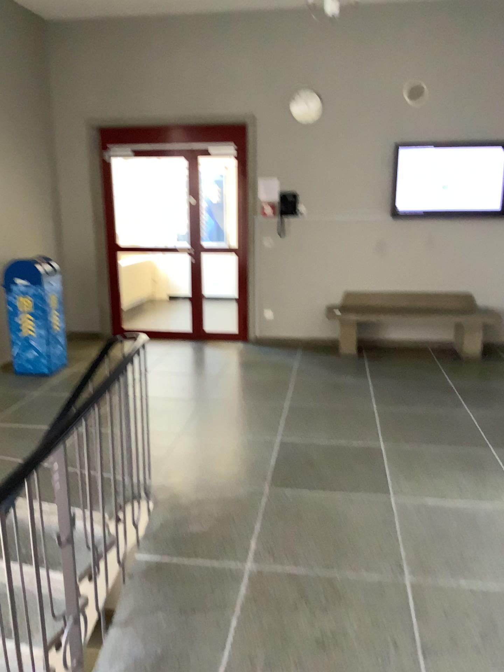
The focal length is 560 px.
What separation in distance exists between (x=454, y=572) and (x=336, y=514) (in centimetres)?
64

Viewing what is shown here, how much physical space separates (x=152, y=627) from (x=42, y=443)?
88cm

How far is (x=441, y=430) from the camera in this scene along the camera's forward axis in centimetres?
389

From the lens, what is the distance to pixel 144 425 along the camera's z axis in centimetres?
283

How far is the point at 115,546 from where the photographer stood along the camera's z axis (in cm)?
254

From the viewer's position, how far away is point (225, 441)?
370 centimetres

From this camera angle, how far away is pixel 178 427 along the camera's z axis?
393 cm

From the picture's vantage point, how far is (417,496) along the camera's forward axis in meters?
3.03

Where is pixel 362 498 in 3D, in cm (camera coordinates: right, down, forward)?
(60, 92, 300)

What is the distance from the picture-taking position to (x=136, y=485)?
2691mm

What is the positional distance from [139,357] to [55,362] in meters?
2.30

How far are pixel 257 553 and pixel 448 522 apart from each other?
1.00m

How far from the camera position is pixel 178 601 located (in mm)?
2232

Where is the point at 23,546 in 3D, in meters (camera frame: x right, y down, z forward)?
(-0.97, 0.93, 2.38)

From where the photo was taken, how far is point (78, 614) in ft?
6.36

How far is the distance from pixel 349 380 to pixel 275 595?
2740mm

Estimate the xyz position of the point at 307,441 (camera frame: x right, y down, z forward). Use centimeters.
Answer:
(38, 75, 370)

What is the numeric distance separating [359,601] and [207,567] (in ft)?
2.18
